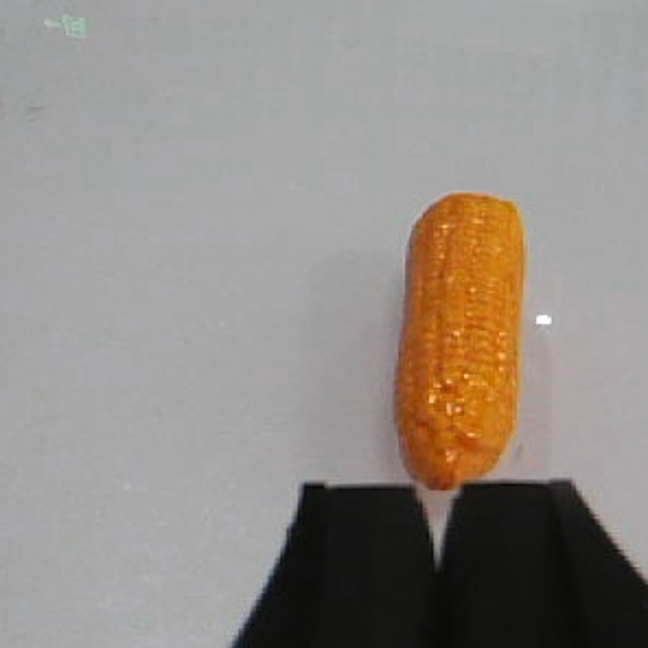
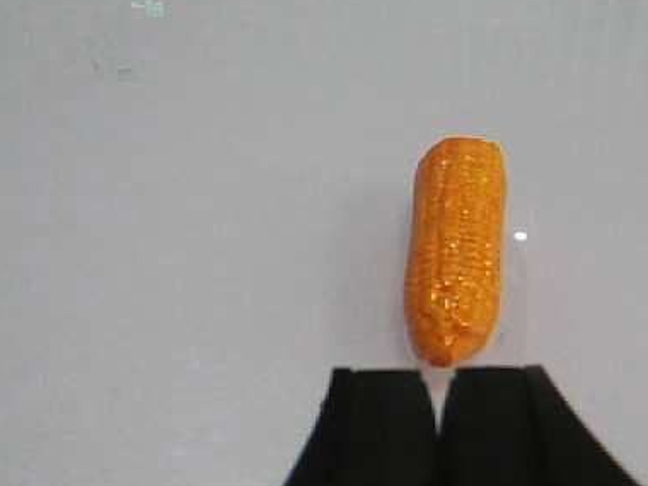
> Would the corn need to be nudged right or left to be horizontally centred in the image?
left
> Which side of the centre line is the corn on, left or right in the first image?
right
